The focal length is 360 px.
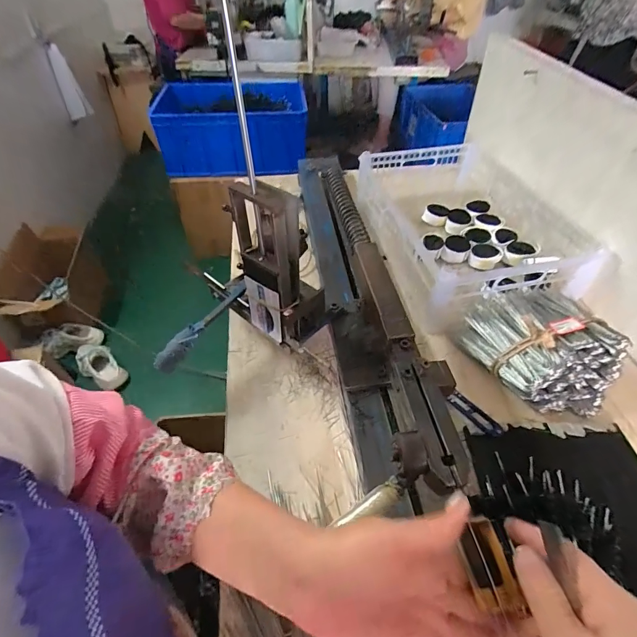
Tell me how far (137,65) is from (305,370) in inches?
104.50

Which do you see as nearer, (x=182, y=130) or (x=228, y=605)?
(x=228, y=605)

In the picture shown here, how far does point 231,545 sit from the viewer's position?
0.260 meters

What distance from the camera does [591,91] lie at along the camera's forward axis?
52.0 centimetres

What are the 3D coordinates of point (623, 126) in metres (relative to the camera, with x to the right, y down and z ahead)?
(0.419, -0.263, 0.500)

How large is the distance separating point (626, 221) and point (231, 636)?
0.696 meters

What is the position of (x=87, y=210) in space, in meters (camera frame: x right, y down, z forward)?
(-1.141, -0.533, 1.800)

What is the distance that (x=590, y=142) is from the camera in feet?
1.820

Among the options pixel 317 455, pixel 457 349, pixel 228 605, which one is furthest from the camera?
pixel 457 349

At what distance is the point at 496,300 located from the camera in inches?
21.94

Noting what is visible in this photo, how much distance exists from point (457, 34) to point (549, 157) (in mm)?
1376

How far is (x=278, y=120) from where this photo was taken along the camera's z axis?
1.413 metres

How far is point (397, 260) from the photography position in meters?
0.639

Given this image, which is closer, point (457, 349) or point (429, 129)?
point (457, 349)

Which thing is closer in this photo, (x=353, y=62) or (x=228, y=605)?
(x=228, y=605)

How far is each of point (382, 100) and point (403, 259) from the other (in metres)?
1.793

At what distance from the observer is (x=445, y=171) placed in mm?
824

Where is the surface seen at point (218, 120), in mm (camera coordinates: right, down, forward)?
(-368, -731, 1343)

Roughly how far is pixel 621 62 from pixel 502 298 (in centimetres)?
198.5

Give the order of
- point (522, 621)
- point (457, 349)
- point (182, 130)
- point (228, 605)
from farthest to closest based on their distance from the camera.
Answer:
point (182, 130) → point (457, 349) → point (228, 605) → point (522, 621)

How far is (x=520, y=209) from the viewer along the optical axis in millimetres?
655

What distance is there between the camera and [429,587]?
0.771 feet

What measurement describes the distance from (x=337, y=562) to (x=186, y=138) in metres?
1.560
